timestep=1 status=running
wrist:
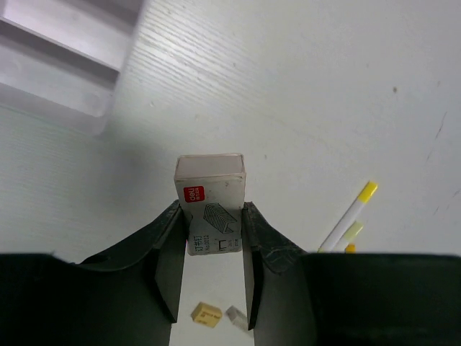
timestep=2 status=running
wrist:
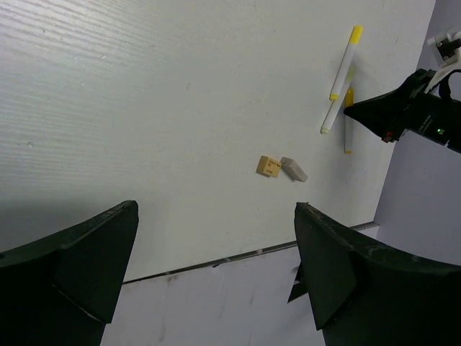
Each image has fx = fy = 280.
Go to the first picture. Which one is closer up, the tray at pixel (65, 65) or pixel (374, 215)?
the tray at pixel (65, 65)
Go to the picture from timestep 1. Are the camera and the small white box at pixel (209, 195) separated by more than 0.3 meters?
no
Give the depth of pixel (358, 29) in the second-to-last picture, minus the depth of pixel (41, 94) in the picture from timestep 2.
0.109 meters
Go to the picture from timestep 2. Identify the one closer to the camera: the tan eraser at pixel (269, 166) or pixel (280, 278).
the tan eraser at pixel (269, 166)
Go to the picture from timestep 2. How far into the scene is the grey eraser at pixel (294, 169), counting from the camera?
0.403 meters
